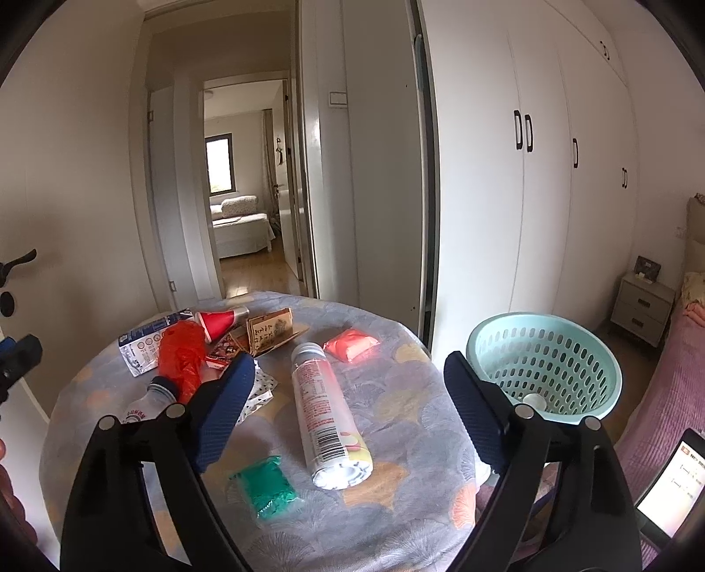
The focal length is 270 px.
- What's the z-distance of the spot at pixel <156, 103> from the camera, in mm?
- 1414 millimeters
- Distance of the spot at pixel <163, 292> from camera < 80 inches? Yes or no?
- yes
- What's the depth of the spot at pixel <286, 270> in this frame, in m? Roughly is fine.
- 3.01 meters
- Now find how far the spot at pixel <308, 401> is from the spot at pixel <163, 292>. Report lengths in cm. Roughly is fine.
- 128 centimeters
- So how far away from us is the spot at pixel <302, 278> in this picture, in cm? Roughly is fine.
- 261 centimeters
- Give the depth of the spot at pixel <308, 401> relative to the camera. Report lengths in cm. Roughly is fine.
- 22 centimeters
